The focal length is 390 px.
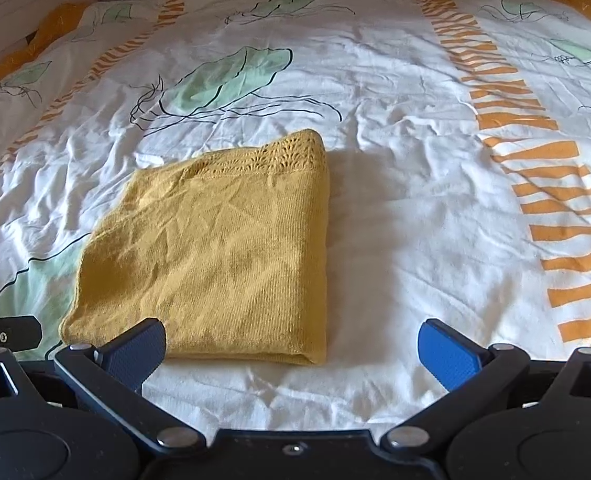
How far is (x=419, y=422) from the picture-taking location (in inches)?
2.39

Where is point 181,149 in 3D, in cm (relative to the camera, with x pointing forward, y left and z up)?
(46.1, 14.1, 11.1)

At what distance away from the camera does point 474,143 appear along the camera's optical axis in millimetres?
364

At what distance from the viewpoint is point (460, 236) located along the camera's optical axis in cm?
27.6

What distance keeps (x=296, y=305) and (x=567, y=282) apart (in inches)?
7.44

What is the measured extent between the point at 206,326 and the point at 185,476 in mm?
182

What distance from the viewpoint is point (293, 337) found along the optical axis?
211 millimetres

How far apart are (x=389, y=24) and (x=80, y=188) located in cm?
65.4

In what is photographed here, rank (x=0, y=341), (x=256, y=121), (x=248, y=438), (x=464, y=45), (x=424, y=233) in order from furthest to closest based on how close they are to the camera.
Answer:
(x=464, y=45) > (x=256, y=121) > (x=424, y=233) > (x=0, y=341) > (x=248, y=438)

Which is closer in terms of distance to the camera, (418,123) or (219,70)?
(418,123)

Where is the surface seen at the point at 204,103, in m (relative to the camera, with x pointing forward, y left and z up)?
(0.567, 0.140, 0.210)

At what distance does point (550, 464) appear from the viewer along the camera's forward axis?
43 mm

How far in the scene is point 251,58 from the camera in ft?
2.242

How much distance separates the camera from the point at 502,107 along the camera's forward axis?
40.0 cm

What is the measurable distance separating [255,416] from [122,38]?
3.817 ft

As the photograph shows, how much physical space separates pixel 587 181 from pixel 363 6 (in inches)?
29.89

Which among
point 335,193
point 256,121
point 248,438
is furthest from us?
point 256,121

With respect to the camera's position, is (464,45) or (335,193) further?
(464,45)

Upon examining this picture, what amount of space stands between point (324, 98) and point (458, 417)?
18.67 inches

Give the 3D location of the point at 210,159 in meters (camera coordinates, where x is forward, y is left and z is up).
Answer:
(0.370, 0.083, 0.078)

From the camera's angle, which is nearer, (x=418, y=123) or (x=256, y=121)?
(x=418, y=123)

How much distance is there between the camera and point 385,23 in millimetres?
706

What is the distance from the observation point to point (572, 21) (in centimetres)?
58.8
